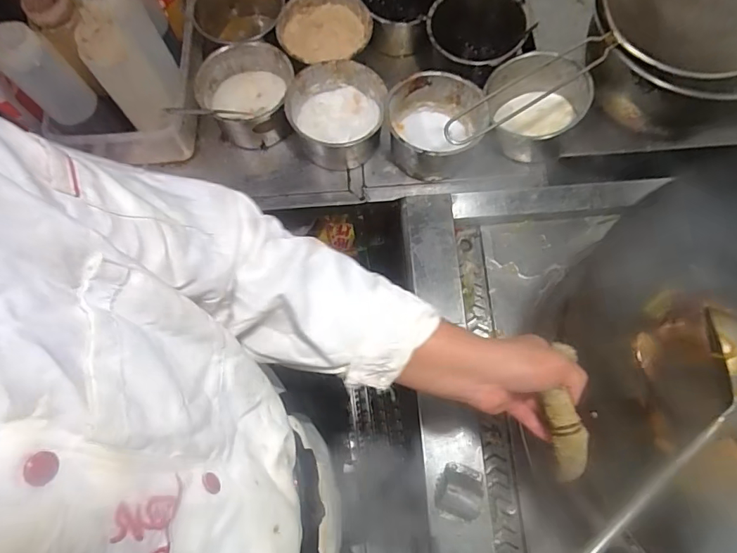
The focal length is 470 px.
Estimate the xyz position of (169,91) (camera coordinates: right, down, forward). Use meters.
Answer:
(-0.286, -0.267, 0.679)

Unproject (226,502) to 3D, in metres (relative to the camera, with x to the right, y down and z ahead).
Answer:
(-0.088, 0.140, 0.291)

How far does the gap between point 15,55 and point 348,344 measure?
57.9 centimetres

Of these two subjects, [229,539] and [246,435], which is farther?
[246,435]

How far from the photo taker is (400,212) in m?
0.741

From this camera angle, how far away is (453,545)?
593mm

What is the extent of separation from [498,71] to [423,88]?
11.9cm

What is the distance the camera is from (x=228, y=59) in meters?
0.778

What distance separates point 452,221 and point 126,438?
0.583 metres

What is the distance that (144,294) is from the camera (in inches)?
10.47

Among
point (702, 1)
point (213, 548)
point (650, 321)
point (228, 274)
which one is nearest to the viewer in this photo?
point (213, 548)

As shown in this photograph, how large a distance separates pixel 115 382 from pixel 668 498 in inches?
21.71

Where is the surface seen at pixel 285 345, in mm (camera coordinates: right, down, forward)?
(-68, 57, 389)

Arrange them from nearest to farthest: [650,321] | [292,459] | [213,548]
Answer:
1. [213,548]
2. [292,459]
3. [650,321]

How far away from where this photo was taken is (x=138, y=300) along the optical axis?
26.5 cm

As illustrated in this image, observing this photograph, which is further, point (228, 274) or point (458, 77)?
point (458, 77)

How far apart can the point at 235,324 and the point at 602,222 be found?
0.645 m

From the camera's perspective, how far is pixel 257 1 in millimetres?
843

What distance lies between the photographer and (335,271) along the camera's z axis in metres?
0.389

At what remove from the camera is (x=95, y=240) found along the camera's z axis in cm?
23.5

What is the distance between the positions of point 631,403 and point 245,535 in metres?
0.518

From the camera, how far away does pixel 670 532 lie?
487 mm

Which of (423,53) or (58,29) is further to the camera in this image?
(423,53)
